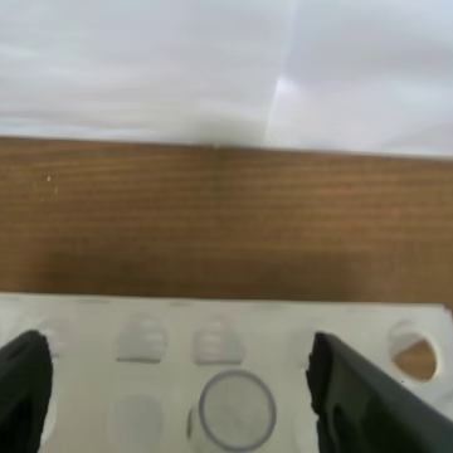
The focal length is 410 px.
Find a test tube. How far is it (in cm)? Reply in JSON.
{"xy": [232, 417], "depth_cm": 12.8}
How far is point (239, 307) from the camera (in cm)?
14.2
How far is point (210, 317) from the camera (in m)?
0.140
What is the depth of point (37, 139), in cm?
30.6
